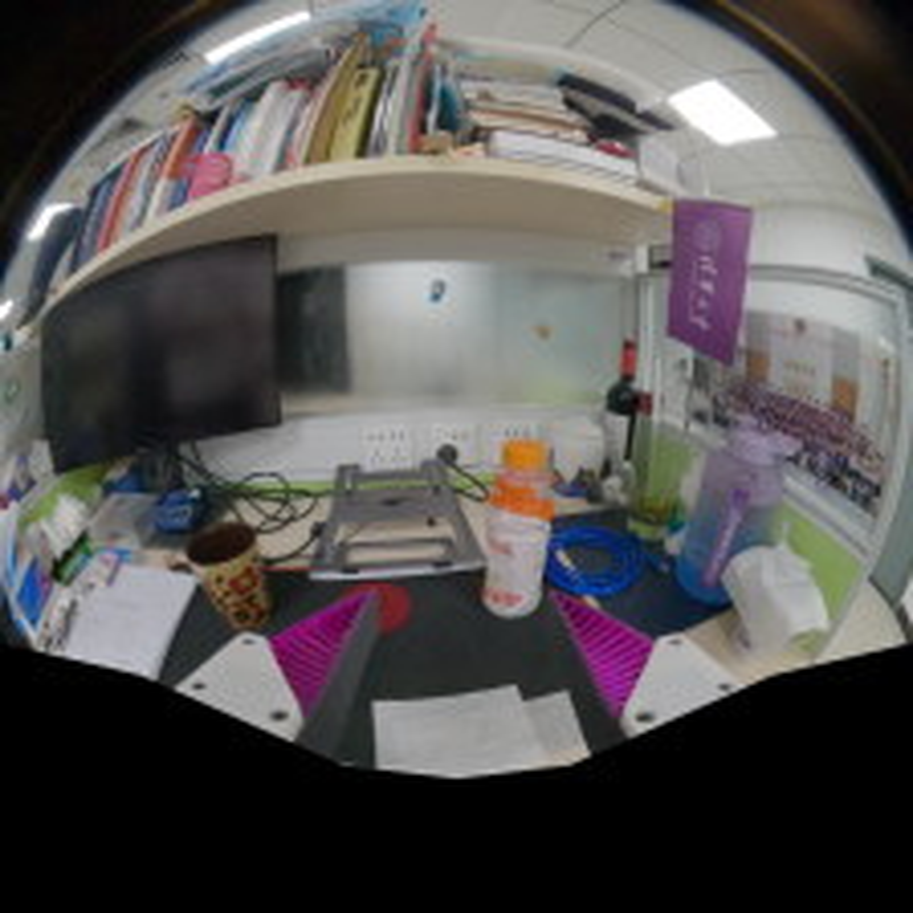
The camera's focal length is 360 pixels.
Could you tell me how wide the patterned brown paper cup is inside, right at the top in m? 0.082 m
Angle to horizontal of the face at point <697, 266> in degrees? 88 deg
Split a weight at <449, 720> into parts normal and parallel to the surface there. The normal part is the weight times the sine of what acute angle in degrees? 88 deg
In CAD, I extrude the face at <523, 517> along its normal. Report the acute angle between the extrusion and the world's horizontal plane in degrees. 12 deg
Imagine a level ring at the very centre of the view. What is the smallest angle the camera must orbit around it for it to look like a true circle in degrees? 68 deg
